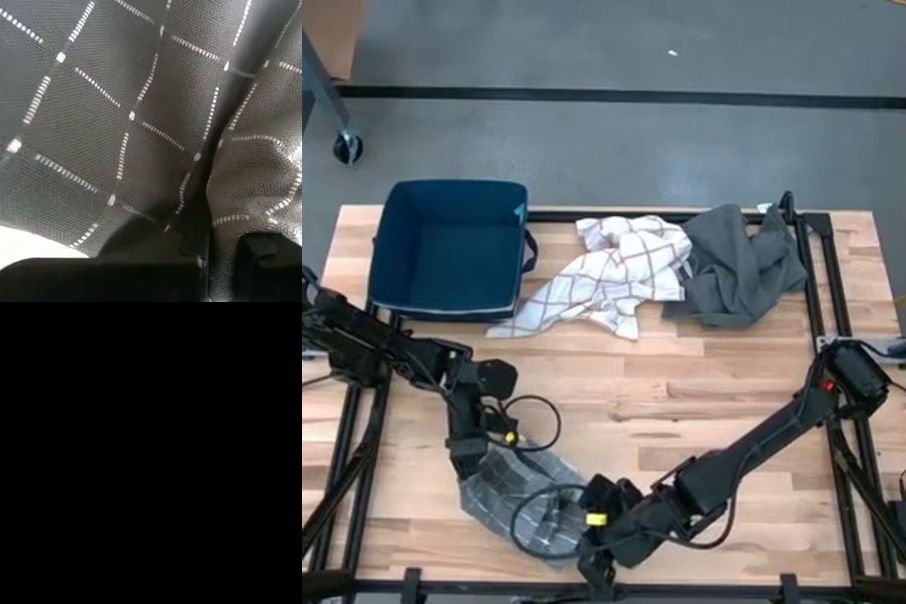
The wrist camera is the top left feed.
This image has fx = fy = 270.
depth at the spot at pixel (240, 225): 70 mm
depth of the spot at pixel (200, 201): 88 mm
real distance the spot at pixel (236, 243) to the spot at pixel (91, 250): 57 mm
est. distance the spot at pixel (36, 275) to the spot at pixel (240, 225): 51 mm
